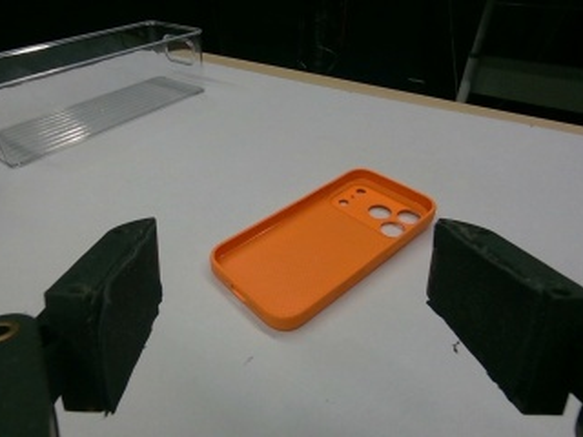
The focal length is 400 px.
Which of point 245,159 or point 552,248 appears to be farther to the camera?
point 245,159

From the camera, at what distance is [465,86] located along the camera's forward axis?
1.601 m

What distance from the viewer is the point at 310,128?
0.415 metres

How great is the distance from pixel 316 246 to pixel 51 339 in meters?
0.212

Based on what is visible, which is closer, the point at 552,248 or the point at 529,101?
the point at 552,248

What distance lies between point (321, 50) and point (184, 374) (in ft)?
6.563

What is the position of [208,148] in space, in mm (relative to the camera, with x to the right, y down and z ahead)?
(-80, -68, 377)

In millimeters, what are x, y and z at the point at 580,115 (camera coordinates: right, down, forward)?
(1096, -393, 1592)

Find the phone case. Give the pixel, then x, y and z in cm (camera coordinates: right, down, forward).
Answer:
(325, 243), at (2.2, 1.6, 26.7)

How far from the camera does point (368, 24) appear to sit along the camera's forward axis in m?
1.804

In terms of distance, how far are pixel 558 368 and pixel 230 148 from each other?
1.108ft

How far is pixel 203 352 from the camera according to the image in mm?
200

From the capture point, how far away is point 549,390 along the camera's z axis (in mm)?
71

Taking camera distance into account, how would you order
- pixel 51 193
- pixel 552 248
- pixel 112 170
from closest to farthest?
pixel 552 248 < pixel 51 193 < pixel 112 170

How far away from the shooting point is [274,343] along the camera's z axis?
0.677 ft

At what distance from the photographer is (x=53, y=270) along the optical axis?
240 millimetres

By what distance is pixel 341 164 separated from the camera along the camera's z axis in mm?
356

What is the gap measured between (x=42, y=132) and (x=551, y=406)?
40.4 cm
